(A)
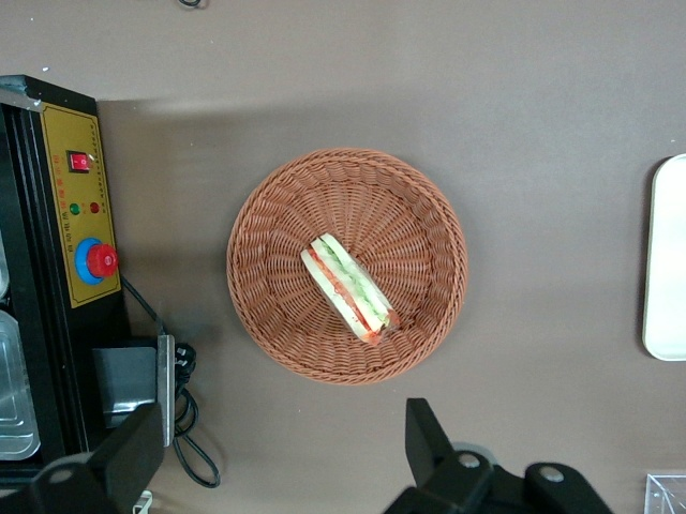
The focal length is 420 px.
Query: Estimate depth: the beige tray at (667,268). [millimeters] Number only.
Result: 527
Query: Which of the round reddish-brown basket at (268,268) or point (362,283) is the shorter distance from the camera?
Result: point (362,283)
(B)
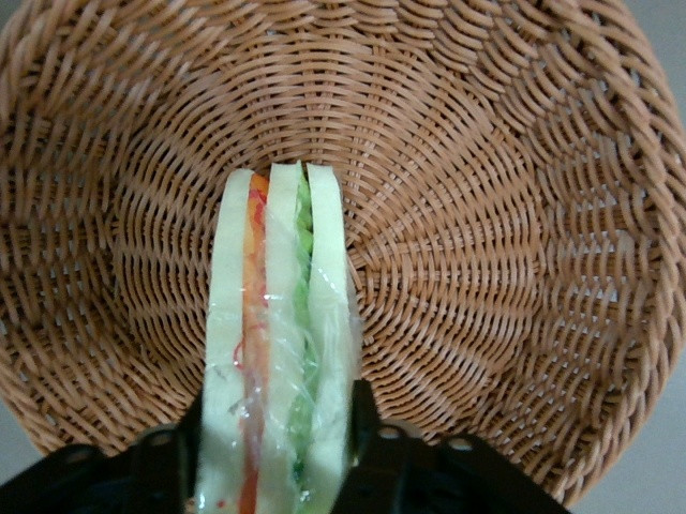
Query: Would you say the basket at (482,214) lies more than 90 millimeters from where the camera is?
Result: Yes.
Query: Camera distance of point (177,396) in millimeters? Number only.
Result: 219
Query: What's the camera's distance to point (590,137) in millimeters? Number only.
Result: 162
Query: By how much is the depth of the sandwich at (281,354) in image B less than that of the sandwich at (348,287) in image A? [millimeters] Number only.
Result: 333
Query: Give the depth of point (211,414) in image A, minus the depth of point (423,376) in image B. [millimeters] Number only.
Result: 400
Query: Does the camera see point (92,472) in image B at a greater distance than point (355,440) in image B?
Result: No.
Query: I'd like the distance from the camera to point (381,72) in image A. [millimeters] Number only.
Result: 515
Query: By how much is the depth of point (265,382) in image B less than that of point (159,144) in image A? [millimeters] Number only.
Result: 420
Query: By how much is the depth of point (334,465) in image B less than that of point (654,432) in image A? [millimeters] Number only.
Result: 440
